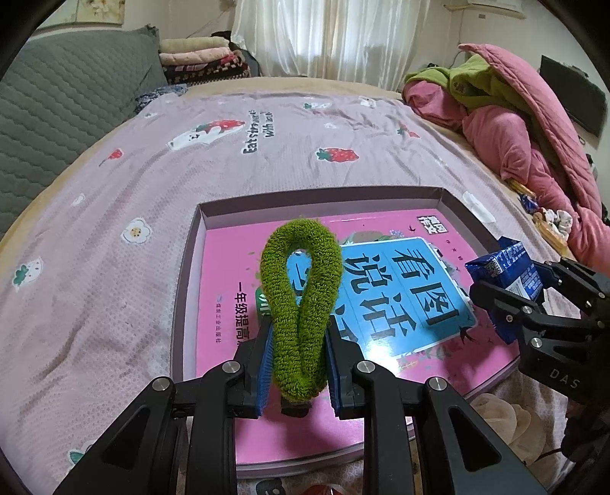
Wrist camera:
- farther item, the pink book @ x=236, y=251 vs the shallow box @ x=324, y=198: shallow box
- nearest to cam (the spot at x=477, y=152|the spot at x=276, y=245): spot at x=276, y=245
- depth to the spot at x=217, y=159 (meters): 0.32
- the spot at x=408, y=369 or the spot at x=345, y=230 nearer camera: spot at x=408, y=369
